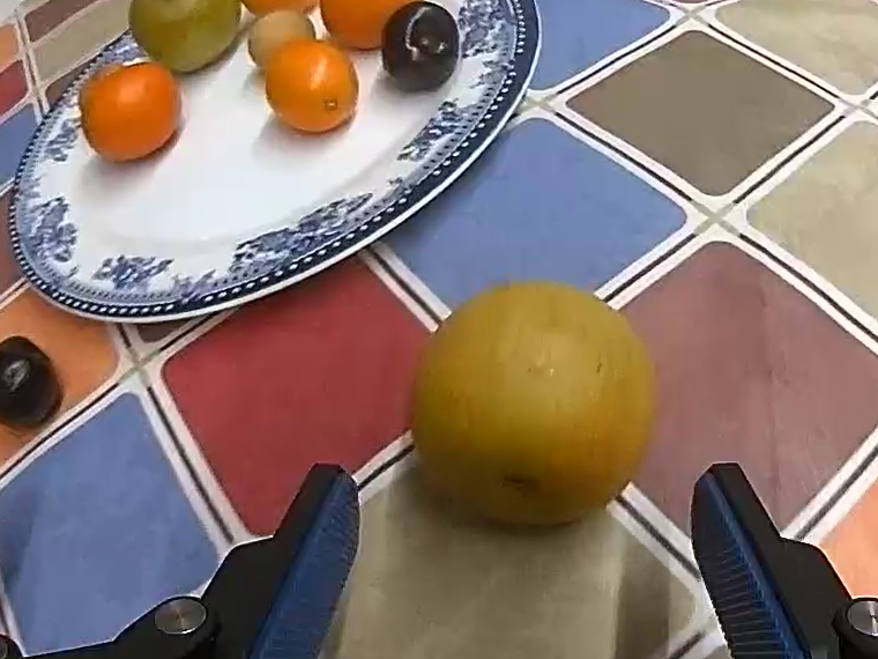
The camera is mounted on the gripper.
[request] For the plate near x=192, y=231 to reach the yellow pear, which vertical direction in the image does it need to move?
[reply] down
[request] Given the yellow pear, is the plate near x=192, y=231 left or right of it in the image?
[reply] left
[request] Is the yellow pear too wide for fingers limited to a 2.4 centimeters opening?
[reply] yes
